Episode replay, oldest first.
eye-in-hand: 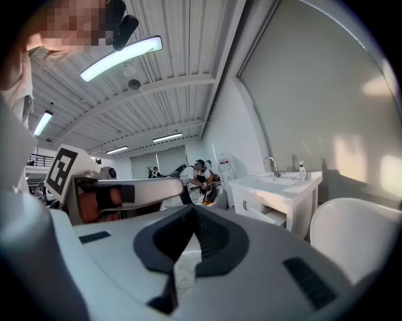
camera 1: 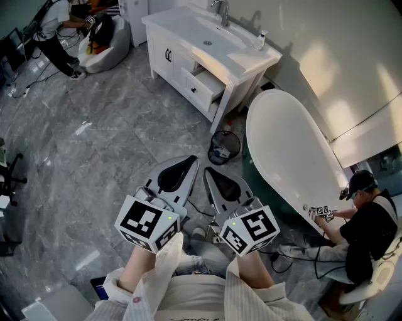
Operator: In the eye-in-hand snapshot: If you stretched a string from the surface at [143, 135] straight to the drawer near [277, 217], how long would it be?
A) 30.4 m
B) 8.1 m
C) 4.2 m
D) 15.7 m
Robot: C
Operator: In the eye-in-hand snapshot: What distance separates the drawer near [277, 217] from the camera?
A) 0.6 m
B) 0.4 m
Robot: A
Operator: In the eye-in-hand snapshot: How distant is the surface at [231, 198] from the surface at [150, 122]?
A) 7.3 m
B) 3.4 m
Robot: B
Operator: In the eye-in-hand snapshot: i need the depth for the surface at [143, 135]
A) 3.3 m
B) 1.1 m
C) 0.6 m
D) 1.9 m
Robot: A
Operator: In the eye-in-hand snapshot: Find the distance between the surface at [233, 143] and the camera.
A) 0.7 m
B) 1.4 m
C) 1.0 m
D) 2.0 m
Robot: D
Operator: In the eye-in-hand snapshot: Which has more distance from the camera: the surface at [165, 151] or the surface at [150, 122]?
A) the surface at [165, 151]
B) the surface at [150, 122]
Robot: A
